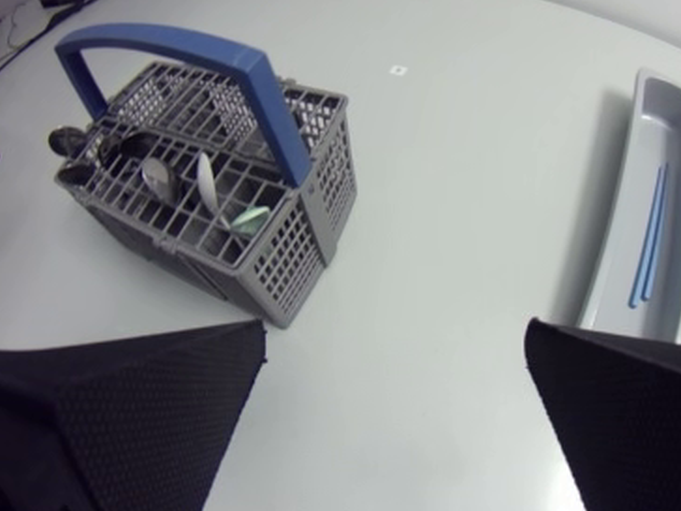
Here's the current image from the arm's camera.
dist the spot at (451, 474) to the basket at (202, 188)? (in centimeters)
25.5
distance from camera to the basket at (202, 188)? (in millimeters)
237
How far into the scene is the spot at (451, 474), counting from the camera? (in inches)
10.8
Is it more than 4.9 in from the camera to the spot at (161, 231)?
yep
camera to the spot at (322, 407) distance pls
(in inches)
12.3
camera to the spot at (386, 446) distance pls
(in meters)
0.291
